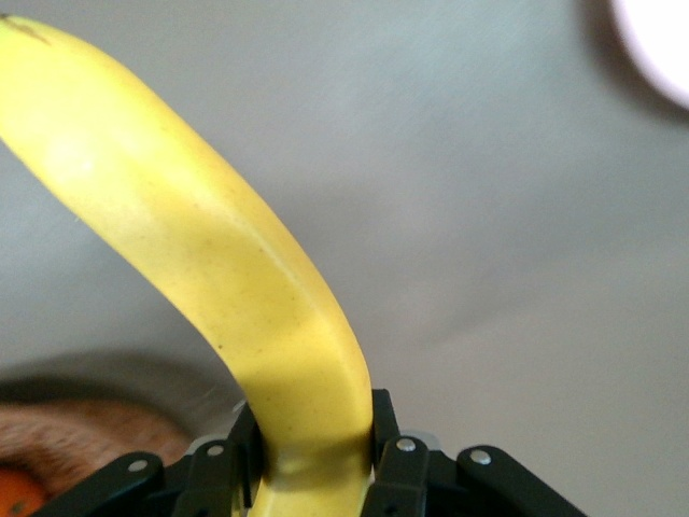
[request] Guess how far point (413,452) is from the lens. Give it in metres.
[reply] 0.113
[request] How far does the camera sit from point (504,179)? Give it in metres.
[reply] 0.281
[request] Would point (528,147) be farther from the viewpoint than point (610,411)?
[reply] no
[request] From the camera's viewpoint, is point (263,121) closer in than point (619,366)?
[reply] yes
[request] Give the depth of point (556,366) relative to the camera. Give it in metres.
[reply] 0.319
